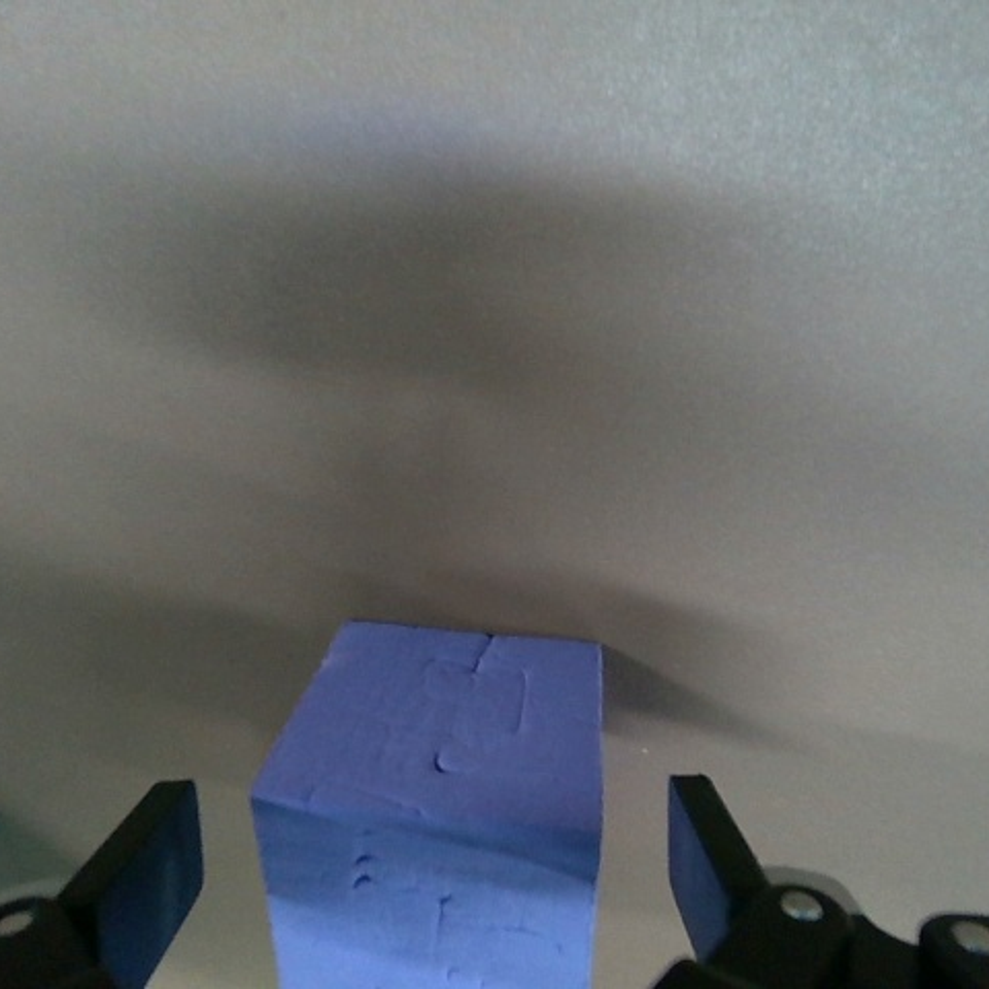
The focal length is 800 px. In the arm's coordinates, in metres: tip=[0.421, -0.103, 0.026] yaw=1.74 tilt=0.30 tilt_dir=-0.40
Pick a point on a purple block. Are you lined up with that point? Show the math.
Purple block: pixel (444, 804)
Spot straight below the gripper: (436, 787)
Error right in the picture: about 0.007 m
Error up in the picture: about 0.016 m, after correcting for the viewing angle (in raw pixels, the point is below the landing spot)
Picture right, in the arm's axes = (cos(yaw), sin(yaw)) = (cos(1.74), sin(1.74)) = (-0.168, 0.986)
Picture up, in the arm's axes = (-sin(yaw), cos(yaw)) = (-0.986, -0.168)
Move = error right * picture right + error up * picture up = 0.007 * (-0.168, 0.986) + 0.016 * (-0.986, -0.168) = (-0.017, 0.004) m
Goal = tip + move = (0.421, -0.103) + (-0.017, 0.004) = (0.404, -0.099) m
Distance to move = sqrt((-0.017)^2 + 0.004^2) = 0.017 m
Lined up (within 0.02 m)? 0.017 < 0.02, so yes
